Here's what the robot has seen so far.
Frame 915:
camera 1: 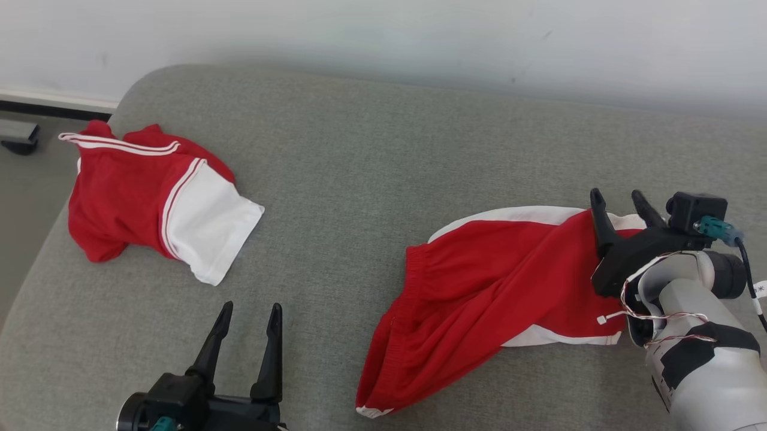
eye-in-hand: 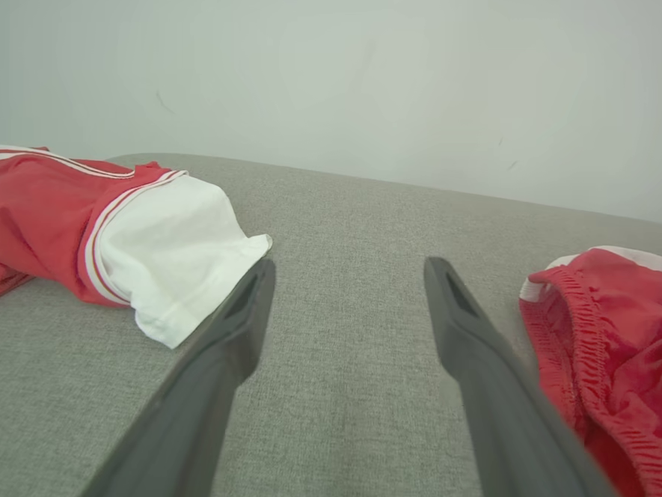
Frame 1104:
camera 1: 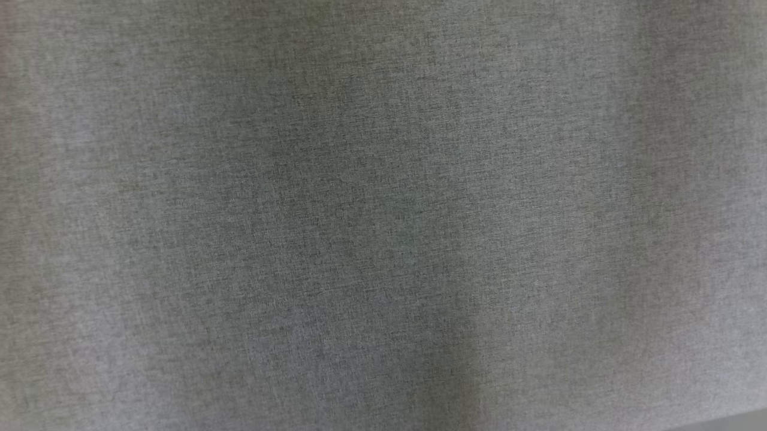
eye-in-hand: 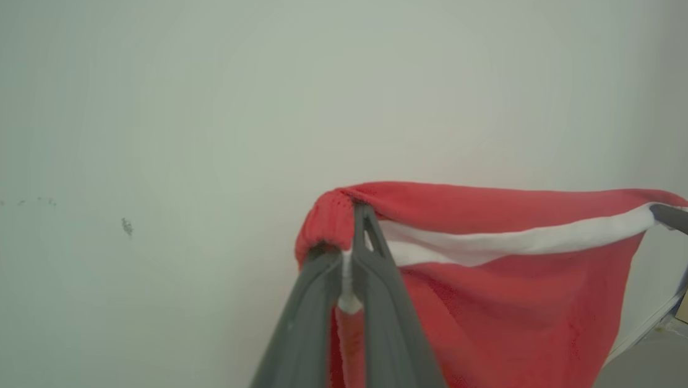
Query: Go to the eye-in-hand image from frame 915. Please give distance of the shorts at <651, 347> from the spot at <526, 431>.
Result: Around 212 mm, point to point.
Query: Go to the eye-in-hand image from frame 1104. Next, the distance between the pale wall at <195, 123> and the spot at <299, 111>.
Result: My estimate is 60 mm.
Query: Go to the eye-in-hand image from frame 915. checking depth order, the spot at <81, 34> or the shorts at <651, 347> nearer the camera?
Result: Pretty sure it's the shorts at <651, 347>.
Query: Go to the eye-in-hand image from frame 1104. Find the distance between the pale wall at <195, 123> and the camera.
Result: It's 160 mm away.
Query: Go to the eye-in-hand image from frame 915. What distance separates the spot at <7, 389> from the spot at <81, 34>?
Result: Approximately 571 mm.
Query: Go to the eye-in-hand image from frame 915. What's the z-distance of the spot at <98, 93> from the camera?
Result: That's 587 mm.
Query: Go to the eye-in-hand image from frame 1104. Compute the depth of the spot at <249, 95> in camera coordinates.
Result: Maybe 171 mm.
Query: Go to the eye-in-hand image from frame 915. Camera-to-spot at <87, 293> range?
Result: Depth: 222 mm.
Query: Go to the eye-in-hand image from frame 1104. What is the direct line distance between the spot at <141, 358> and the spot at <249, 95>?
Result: Roughly 166 mm in a straight line.
